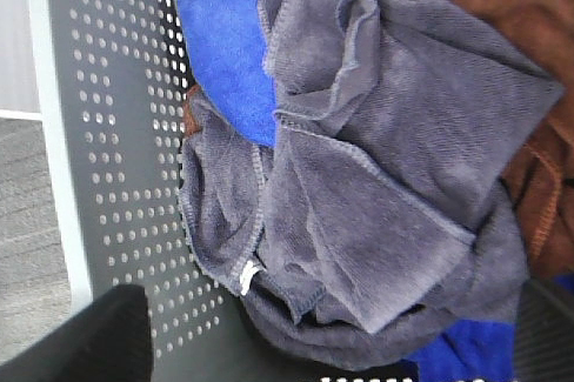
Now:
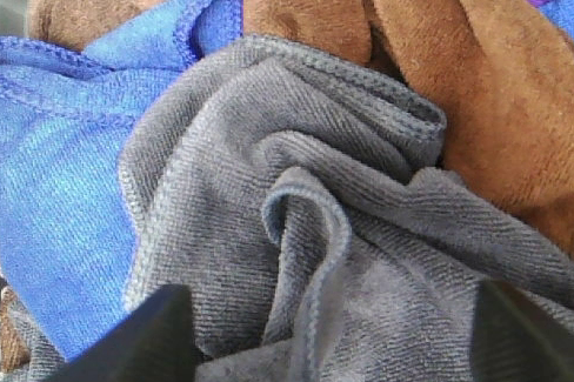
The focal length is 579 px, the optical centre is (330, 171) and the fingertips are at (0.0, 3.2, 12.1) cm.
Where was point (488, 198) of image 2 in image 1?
[466, 12]
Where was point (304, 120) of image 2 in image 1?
out of view
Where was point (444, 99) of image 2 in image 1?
out of view
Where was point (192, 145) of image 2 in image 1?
out of view
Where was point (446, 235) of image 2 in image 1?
[437, 29]
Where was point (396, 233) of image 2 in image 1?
[411, 31]
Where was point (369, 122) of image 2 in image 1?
out of view
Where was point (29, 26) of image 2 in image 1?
out of view
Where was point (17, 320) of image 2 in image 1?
[195, 105]
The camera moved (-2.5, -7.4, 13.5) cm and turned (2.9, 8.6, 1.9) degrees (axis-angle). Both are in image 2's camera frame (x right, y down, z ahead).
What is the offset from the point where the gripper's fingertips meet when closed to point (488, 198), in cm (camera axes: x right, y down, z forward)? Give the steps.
Match in image 1: (466, 12)
Lens distortion: small
Without the rotation = (466, 12) rotated by (-2.9, -8.6, -1.9) degrees = (371, 44)
Parallax in y = 44 - 198 = -154 px
Pixels from centre = 44 - 171 = -127 px
Depth = (focal length * move down - pixels from centre * move ahead) / parallax = (579 * (-7.4) - (-127) * 13.5) / (-154) = (-4284.6 - (-1714.5)) / (-154) = -2570.1 / (-154) = 16.7 cm
Right of the camera = (x - centre x) * depth / focal length = (488 - 330) * 16.7 / 579 = 4.6 cm
Down from the camera = (y - centre y) * depth / focal length = (198 - 171) * 16.7 / 579 = 0.8 cm
Offset = (right, down, depth) - fingertips = (4.6, 0.8, 16.7) - (0.0, 3.2, 12.1) = (4.6, -2.4, 4.6) cm
Between the fingers? no
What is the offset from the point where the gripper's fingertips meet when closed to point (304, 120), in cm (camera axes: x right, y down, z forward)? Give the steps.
Match in image 1: out of view, so can't triangulate
Depth by eye ≈ 17.0 cm
Right of the camera = (x - centre x) * depth / focal length = (304 - 330) * 17.0 / 579 = -0.8 cm
Down from the camera = (y - centre y) * depth / focal length = (120 - 171) * 17.0 / 579 = -1.5 cm
Offset = (right, down, depth) - fingertips = (-0.8, -1.5, 17.0) - (0.0, 3.2, 12.1) = (-0.8, -4.7, 4.9) cm
Between the fingers? no
